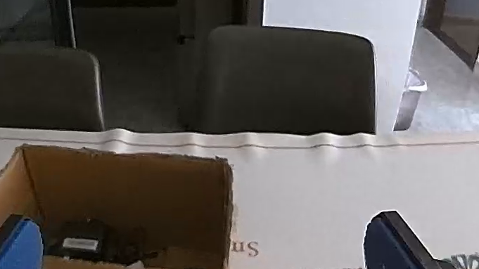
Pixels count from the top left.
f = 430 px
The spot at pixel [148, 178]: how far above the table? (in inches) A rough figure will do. It's 5 inches up.
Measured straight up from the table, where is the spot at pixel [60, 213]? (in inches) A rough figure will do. Its height is 2 inches.
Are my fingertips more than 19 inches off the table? no
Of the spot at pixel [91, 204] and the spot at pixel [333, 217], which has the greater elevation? The spot at pixel [91, 204] is higher.
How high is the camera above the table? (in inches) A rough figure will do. The camera is at 17 inches.
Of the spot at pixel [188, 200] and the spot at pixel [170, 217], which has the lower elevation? The spot at pixel [170, 217] is lower.
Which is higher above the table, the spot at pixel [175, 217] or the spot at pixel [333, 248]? The spot at pixel [175, 217] is higher.
